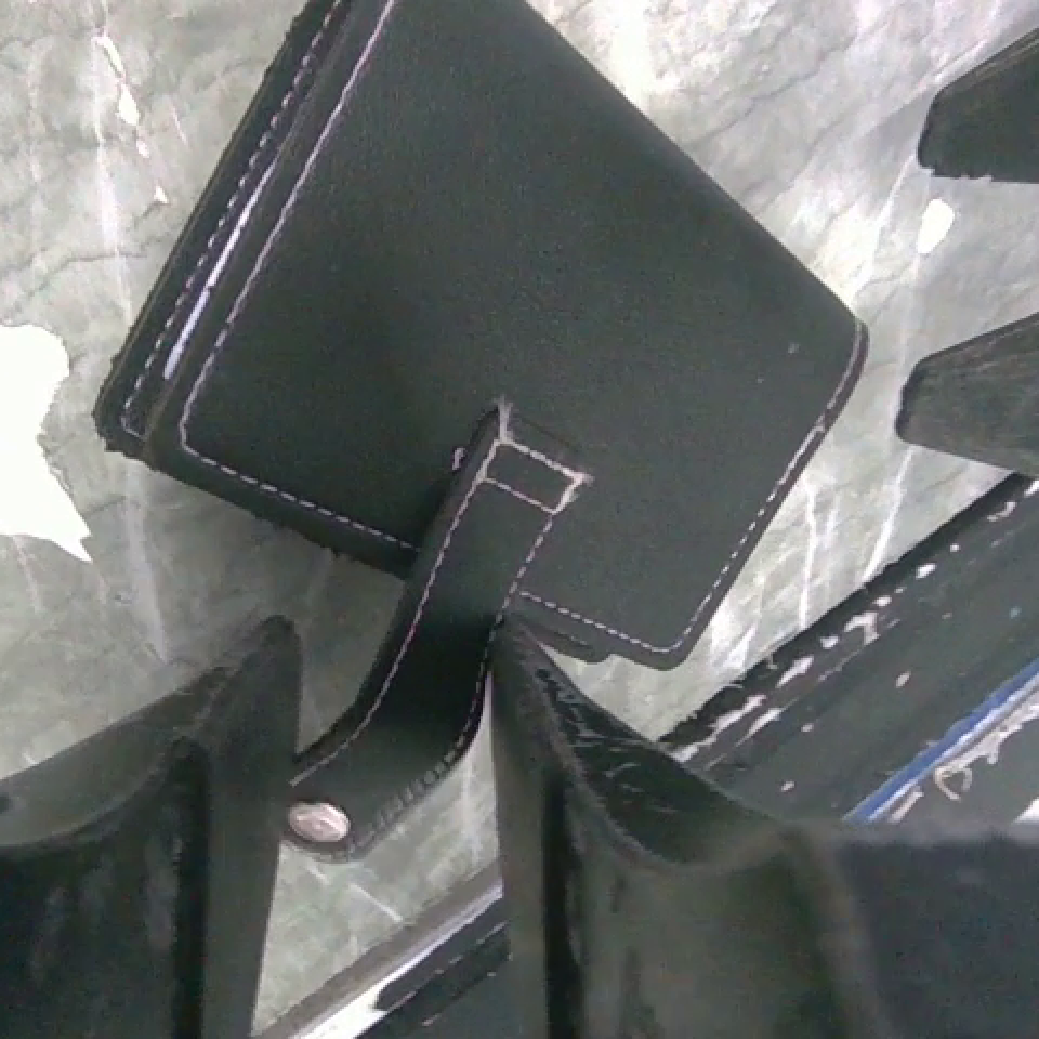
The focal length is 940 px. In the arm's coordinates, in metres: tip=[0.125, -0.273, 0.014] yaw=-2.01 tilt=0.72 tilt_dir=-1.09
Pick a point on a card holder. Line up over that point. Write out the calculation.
Card holder: pixel (468, 260)
Where the gripper would land: (392, 634)
Offset right in the picture: about 0.005 m
Offset up in the picture: about 0.058 m
Picture right, in the arm's axes = (cos(yaw), sin(yaw)) = (cos(-2.01), sin(-2.01)) = (-0.425, -0.905)
Picture up, in the arm's axes = (-sin(yaw), cos(yaw)) = (0.905, -0.425)
Move = offset right * picture right + offset up * picture up = 0.005 * (-0.425, -0.905) + 0.058 * (0.905, -0.425) = (0.050, -0.029) m
Target = tip + move = (0.125, -0.273) + (0.050, -0.029) = (0.175, -0.302) m
Distance to move = sqrt(0.050^2 + (-0.029)^2) = 0.058 m
Already lined up (within 0.02 m)? 0.058 >= 0.02, so no
